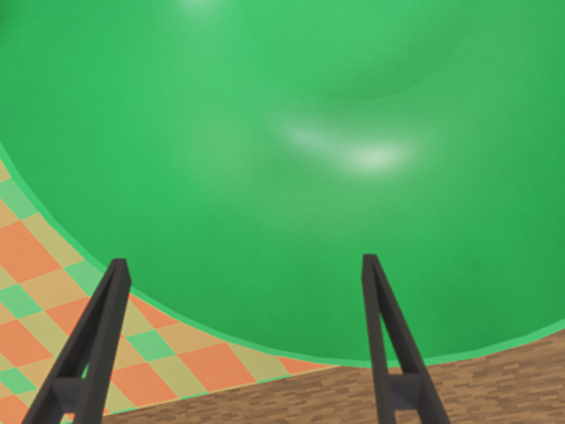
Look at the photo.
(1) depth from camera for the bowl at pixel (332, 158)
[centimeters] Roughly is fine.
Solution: 22
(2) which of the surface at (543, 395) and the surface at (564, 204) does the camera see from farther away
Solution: surface at (543, 395)
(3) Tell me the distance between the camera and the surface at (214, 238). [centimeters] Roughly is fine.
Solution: 21
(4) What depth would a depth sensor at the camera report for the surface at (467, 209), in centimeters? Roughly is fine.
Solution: 20
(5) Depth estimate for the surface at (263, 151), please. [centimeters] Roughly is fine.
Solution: 22
